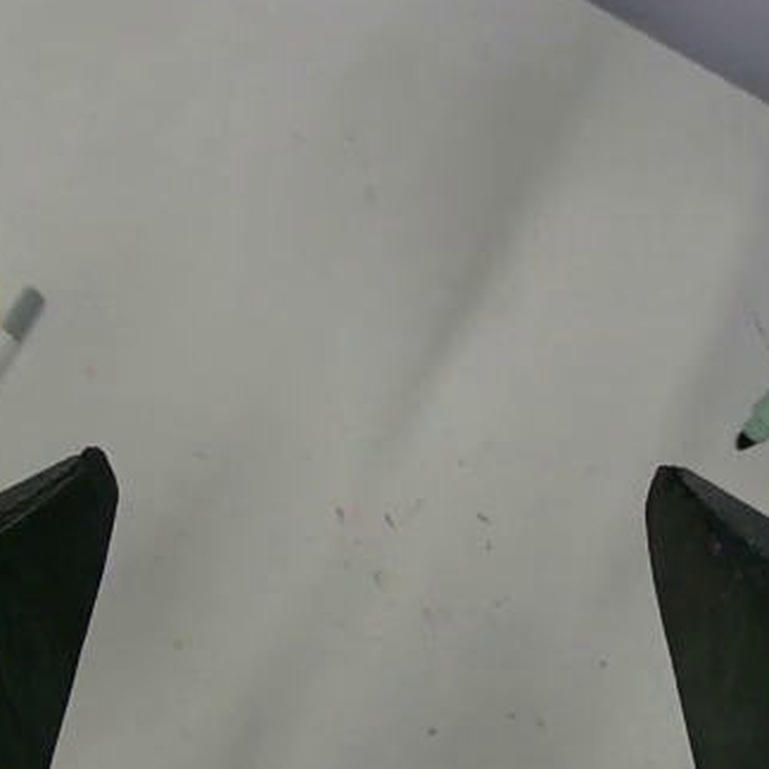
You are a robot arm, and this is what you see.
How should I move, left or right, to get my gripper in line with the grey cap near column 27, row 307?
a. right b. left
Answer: b. left
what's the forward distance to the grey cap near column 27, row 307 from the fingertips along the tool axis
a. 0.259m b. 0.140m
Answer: a. 0.259m
